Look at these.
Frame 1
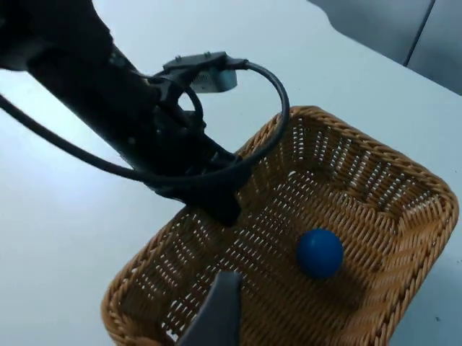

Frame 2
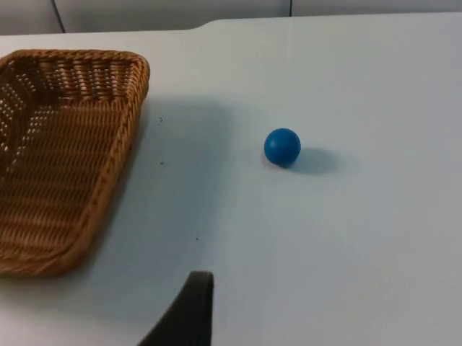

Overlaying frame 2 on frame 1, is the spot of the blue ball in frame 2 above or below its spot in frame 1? Above
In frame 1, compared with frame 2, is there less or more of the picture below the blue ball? Less
